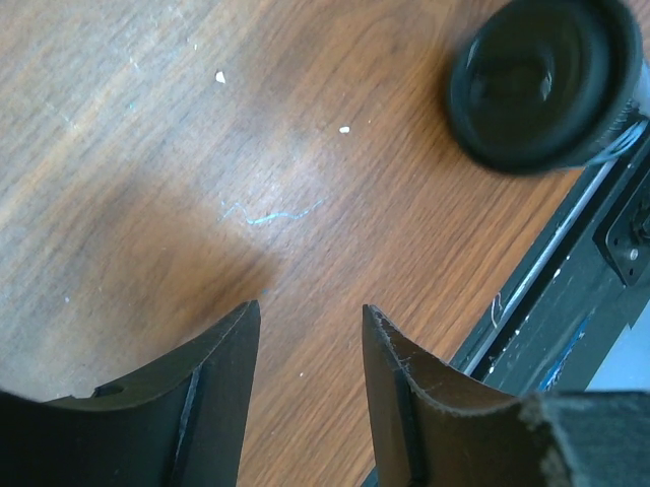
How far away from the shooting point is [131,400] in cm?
6.4

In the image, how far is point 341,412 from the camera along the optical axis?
232 millimetres

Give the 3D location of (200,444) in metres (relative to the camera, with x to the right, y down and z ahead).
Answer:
(-0.026, 0.040, 0.078)

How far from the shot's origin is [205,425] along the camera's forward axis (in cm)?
8.2

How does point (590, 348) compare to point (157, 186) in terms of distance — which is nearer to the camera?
point (157, 186)

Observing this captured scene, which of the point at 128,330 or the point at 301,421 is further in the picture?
the point at 301,421

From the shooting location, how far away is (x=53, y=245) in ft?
0.503

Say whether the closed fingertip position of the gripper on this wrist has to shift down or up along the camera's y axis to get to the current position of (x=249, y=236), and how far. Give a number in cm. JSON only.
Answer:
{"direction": "up", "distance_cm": 2.9}

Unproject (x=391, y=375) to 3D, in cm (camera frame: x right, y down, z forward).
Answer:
(1.3, 2.7, 8.4)

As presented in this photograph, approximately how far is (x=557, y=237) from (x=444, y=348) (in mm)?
130

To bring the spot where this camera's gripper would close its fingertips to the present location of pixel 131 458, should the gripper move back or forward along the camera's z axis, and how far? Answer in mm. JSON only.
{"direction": "back", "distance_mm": 94}

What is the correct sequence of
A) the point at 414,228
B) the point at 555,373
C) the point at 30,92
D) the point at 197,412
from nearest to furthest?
1. the point at 197,412
2. the point at 30,92
3. the point at 414,228
4. the point at 555,373

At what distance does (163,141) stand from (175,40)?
0.041 meters

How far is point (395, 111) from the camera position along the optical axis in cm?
21.4

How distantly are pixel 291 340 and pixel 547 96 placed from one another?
175mm

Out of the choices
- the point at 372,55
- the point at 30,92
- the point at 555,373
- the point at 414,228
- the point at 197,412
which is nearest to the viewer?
the point at 197,412

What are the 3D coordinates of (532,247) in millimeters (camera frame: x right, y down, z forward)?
(148, 0, 289)

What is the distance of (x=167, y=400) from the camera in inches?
2.59

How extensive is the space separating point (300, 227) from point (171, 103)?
3.15 inches

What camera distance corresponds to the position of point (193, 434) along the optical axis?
74mm

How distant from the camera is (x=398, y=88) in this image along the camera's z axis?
0.213m

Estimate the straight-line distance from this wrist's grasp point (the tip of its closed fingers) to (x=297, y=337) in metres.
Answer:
0.067

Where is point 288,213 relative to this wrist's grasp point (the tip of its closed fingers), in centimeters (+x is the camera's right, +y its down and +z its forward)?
(-1.3, -4.1, 4.8)

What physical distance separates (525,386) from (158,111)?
1.016 ft

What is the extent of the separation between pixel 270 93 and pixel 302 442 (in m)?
0.186

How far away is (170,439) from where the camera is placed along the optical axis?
6.3cm

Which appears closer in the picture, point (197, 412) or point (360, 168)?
point (197, 412)
